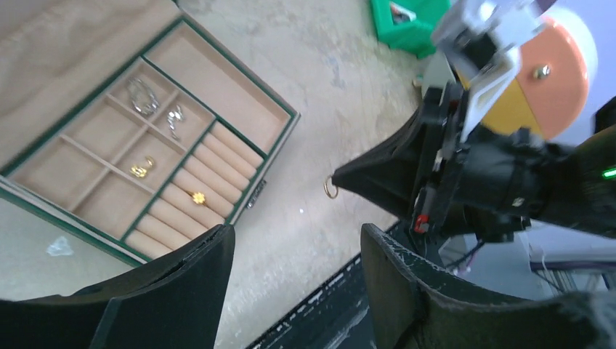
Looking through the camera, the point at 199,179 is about 29.4 cm away.
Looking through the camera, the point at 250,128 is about 35.4 cm away.
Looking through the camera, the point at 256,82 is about 35.1 cm away.
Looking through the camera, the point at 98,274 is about 27.8 cm away.
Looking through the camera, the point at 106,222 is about 25.4 cm away.
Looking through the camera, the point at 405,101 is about 60.8 cm away.
